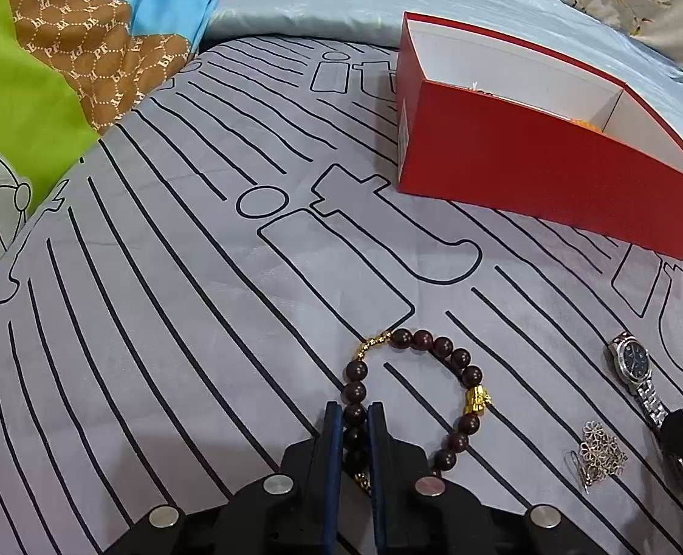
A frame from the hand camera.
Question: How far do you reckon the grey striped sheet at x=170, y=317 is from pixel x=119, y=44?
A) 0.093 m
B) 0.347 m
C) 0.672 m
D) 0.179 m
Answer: B)

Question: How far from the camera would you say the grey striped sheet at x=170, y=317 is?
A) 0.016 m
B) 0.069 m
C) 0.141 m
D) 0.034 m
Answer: C)

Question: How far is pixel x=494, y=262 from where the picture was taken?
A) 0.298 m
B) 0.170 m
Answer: B)

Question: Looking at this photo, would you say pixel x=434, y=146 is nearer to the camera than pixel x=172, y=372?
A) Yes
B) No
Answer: B)

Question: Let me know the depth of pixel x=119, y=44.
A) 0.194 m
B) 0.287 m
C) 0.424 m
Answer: B)

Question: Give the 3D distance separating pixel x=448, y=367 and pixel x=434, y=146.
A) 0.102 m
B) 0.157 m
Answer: A)

